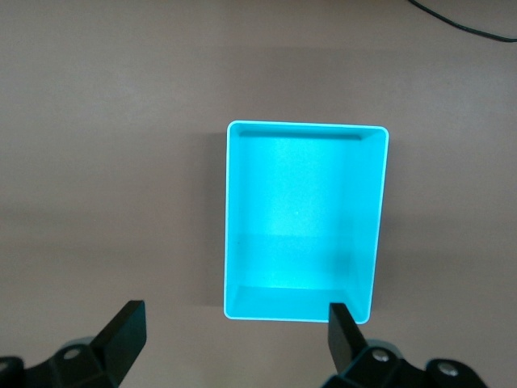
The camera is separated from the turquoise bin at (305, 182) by fifty-seven centimetres.
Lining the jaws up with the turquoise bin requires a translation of ten centimetres to the right and four centimetres up.
